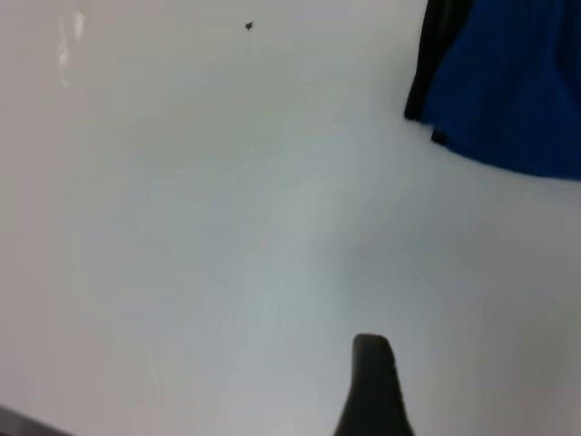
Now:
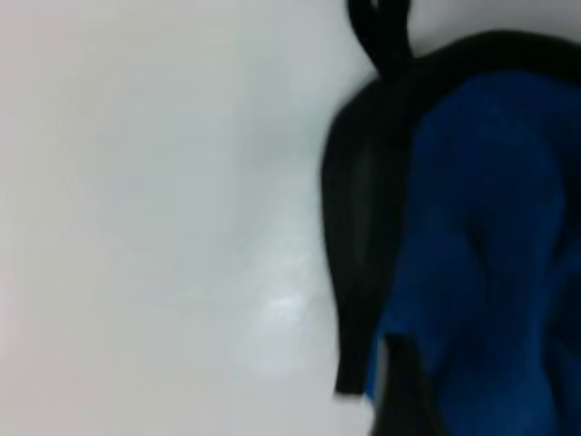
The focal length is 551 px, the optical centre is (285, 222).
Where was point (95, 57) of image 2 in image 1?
out of view
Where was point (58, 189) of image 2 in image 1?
[287, 14]
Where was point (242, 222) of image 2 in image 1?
[387, 48]
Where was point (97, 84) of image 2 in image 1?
out of view
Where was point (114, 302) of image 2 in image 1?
[294, 98]
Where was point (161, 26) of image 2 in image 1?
out of view
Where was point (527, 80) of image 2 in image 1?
out of view
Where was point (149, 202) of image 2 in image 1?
[336, 28]
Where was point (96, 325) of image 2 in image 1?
[277, 114]
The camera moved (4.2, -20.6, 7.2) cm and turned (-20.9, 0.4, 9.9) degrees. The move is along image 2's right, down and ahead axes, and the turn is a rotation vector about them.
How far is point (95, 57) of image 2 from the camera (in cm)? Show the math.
In image 1: out of view, so can't triangulate
Estimated depth ≈ 15.3 cm
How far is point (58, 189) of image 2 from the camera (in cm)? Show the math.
In image 1: (287, 14)
Lens distortion: small
Corrected for the turn = (287, 14) rotated by (20.9, -0.4, -9.9) degrees = (218, -262)
Parallax in y = -262 − 189 = -451 px
Pixels from centre = -262 − 222 = -484 px
Depth = (focal length × move down − pixels from centre × move ahead) / parallax = (551 × (-20.6) − (-484) × 7.2) / (-451) = (-11350.6 − (-3484.8)) / (-451) = -7865.8 / (-451) = 17.4 cm
